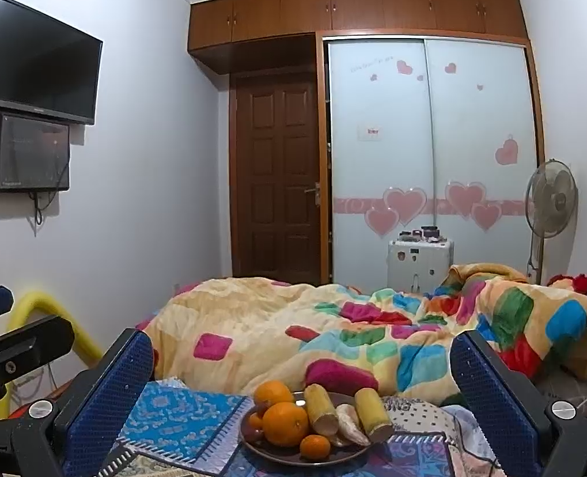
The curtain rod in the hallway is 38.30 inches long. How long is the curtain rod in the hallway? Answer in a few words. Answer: 38.30 inches
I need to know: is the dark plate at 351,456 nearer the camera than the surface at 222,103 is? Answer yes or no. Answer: Yes.
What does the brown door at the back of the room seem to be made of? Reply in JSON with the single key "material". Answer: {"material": "wood"}
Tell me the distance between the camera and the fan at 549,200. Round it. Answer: 1.5 m.
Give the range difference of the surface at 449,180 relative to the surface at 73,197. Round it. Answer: 0.7 m.
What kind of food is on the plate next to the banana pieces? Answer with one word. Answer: Oranges
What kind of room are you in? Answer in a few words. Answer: A bedroom
